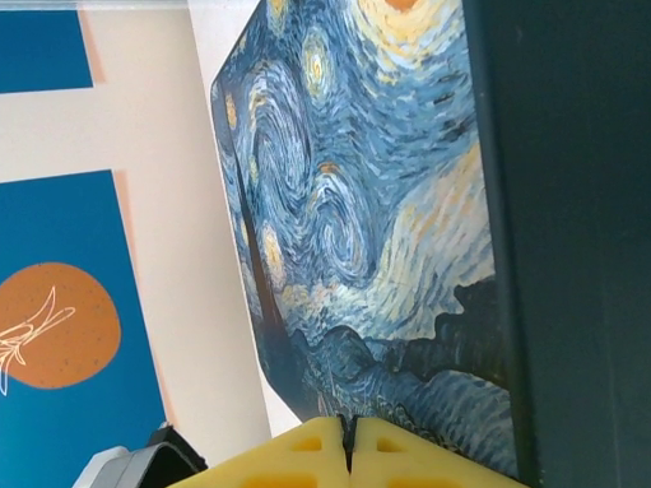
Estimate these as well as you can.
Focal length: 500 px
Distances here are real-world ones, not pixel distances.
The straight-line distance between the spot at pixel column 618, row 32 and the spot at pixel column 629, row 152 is 1.7 cm.
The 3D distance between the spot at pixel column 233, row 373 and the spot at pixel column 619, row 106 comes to 71.4 cm.
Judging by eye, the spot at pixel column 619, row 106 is 7.3 cm from the camera.
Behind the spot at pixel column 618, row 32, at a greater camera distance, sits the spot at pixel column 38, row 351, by 57.6 cm.
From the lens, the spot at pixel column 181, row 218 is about 71.2 cm away.
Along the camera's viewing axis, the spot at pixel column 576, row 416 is 7.2 cm out.
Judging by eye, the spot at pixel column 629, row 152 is 7.4 cm from the camera.
